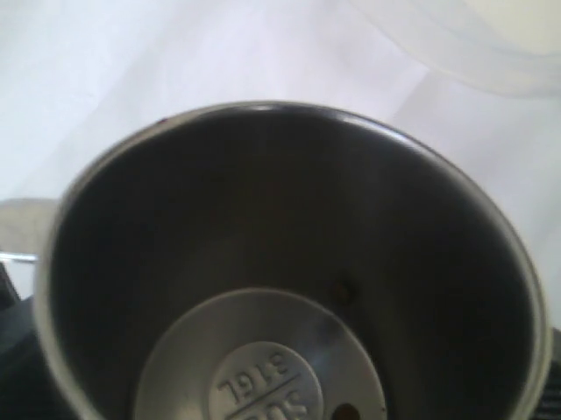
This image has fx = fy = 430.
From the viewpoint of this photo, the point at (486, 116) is 43.3 cm away.
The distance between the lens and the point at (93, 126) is 41.8 cm.
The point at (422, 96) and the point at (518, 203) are 14.8 cm apart.
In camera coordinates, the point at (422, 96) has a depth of 42.6 cm.
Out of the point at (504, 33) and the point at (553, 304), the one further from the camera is the point at (553, 304).
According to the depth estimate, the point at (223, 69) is 41.6 cm from the camera.
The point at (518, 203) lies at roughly 44.4 cm from the camera.
